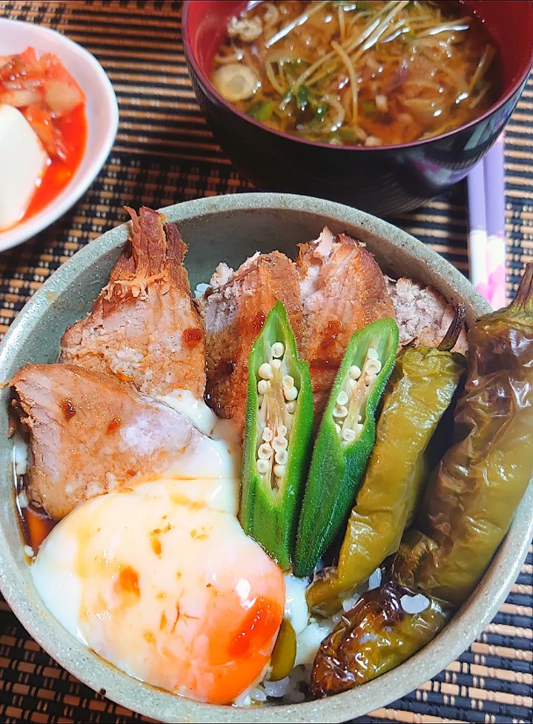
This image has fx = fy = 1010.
[request] width of the soft boiled egg seen at <166, 587>? (Unit: inches) Round it.
[reply] 2 in.
[request] Which of the soft boiled egg seen at <166, 587> and the chopstick seen at <487, 225> is at the greater distance from the camera?
[reply] The chopstick.
[request] From end to end, how long is the blistered shishito pepper seen at <394, 464>? (Unit: inches) Round it.
[reply] 3 in.
